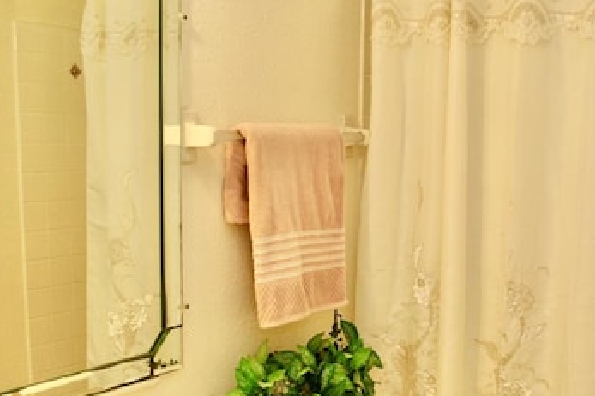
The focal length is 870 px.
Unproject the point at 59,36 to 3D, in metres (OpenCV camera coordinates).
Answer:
(-0.39, -0.26, 1.50)

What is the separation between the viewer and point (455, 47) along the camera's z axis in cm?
198

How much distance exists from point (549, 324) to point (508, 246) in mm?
203

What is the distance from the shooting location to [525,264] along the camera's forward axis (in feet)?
6.38

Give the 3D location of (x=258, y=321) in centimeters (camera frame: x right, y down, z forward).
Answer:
(-9, 27, 193)

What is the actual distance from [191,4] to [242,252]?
0.52m

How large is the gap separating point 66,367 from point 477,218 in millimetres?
990

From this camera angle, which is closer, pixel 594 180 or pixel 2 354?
pixel 2 354

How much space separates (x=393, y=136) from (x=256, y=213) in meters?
0.47

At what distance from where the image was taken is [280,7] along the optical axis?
197 cm

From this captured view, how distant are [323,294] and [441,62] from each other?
1.98 feet

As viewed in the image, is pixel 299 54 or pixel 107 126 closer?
pixel 107 126

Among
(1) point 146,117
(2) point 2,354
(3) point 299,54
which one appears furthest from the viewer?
(3) point 299,54

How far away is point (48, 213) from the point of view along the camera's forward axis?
4.87 feet

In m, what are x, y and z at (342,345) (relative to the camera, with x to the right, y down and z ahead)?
(0.11, 0.36, 2.10)

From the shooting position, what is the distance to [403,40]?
210cm

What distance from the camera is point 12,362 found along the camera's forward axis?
1.44 m

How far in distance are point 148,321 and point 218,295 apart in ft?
0.66

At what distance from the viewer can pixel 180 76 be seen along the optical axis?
1.73 metres

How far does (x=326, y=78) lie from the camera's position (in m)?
2.13

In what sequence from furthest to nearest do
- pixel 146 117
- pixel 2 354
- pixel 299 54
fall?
pixel 299 54 → pixel 146 117 → pixel 2 354

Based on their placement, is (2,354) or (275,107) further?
(275,107)

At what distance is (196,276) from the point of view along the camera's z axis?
1.80 meters
